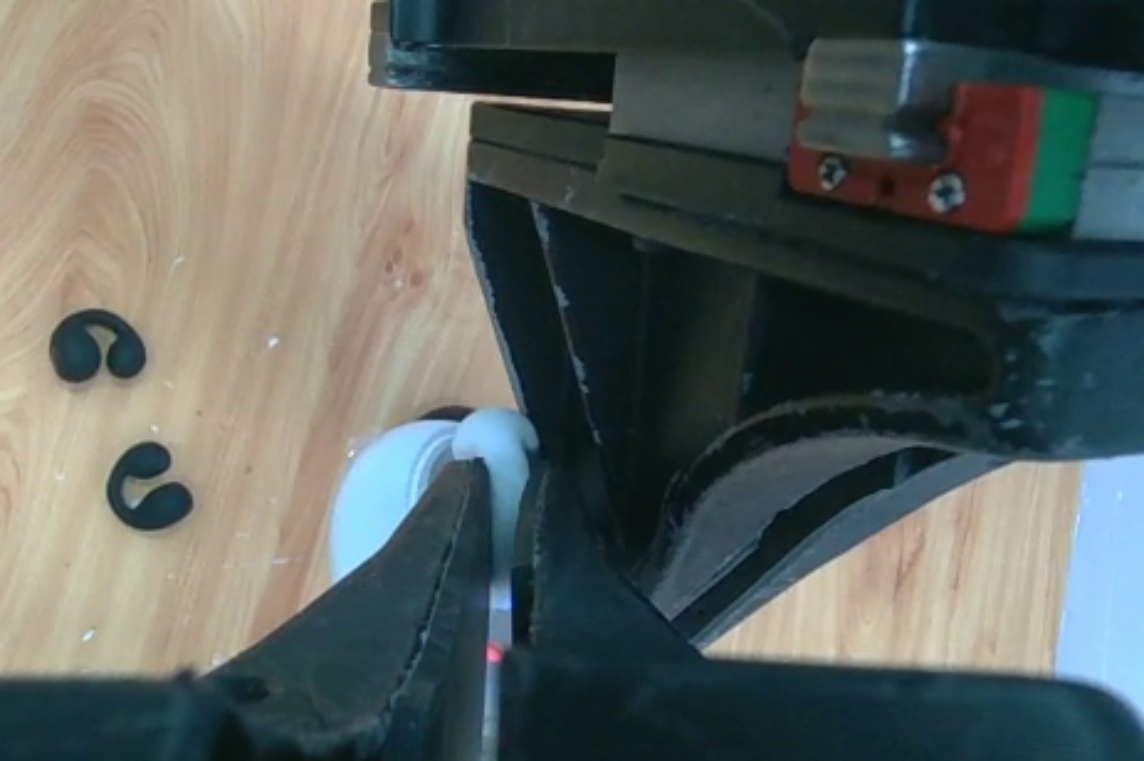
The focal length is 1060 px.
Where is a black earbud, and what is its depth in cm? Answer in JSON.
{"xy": [77, 354], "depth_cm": 31.3}
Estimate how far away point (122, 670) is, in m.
0.32
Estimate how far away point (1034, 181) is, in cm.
6.2
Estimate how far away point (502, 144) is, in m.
0.13
